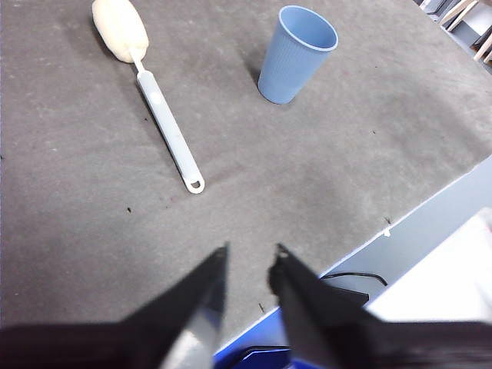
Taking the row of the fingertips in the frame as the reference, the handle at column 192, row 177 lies above it.
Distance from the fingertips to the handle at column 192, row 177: 25.2 cm.
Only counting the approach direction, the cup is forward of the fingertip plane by 34.7 cm.
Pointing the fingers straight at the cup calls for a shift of 5.3 cm right and 6.3 cm up.
